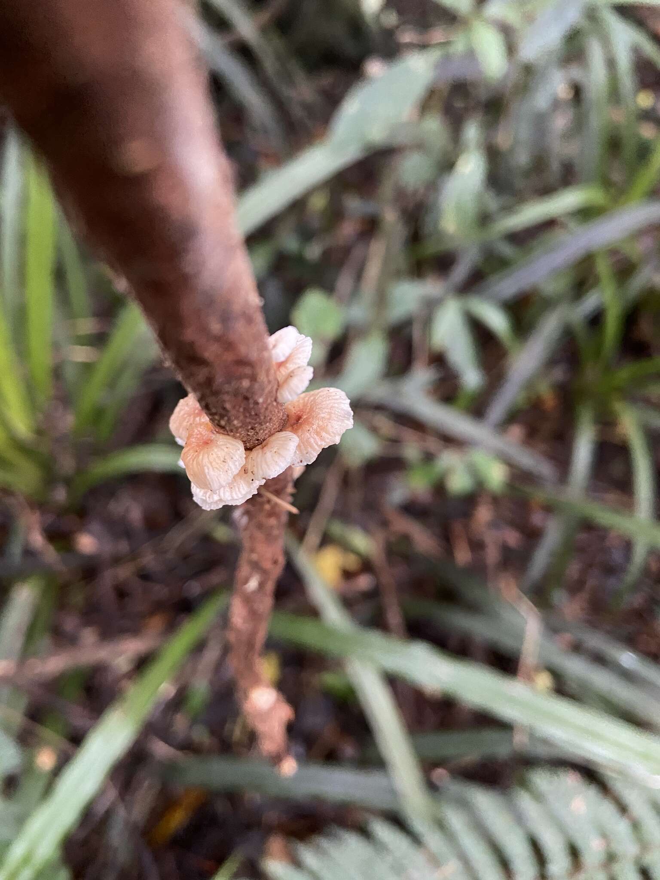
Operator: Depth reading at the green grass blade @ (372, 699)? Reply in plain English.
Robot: The camera depth at the green grass blade @ (372, 699) is 382 millimetres.
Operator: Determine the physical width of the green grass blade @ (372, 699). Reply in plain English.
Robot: Edge to edge, the green grass blade @ (372, 699) spans 18 millimetres.
